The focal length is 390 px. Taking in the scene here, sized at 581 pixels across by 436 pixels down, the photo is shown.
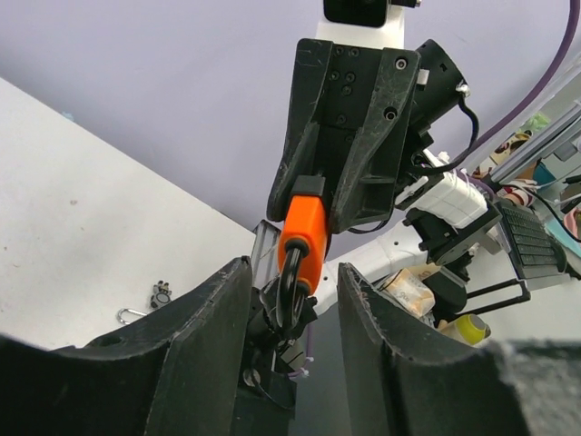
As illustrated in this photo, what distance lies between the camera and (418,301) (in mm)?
1059

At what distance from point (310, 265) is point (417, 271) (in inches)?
42.89

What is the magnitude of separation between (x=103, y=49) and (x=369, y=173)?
2.249ft

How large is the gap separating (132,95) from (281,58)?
11.82 inches

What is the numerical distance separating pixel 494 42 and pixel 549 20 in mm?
95

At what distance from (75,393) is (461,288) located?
5.876 ft

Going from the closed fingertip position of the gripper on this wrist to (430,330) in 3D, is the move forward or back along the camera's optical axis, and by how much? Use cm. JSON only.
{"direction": "back", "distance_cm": 6.8}

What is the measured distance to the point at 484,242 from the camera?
891mm

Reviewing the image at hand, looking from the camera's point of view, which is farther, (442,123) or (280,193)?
(442,123)

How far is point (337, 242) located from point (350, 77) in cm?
70.0

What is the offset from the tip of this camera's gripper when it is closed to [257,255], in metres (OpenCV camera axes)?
(-0.069, 0.060, 0.676)

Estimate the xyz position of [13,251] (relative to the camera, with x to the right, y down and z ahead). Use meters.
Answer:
(-0.366, 0.044, 0.528)

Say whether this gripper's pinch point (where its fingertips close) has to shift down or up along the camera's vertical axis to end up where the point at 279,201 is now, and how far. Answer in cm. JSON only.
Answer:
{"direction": "up", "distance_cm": 2.7}

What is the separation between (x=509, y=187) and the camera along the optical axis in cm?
75.7

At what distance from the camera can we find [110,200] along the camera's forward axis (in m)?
0.686

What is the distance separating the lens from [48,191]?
622 millimetres

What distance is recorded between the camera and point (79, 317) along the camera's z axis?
0.522 meters

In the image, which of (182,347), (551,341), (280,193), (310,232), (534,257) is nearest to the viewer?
(182,347)

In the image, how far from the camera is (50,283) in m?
0.529

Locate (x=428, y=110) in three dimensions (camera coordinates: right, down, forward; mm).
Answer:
(109, -85, 305)

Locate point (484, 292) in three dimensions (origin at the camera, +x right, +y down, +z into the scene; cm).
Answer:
(98.8, 38.1, 195.0)

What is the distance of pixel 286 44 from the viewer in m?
0.697

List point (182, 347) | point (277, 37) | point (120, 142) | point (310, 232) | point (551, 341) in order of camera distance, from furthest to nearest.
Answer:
point (551, 341), point (120, 142), point (277, 37), point (310, 232), point (182, 347)

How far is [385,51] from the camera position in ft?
0.739

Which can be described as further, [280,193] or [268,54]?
[268,54]

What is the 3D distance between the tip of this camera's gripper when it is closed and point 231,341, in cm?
4.5

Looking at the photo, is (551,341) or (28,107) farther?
(551,341)
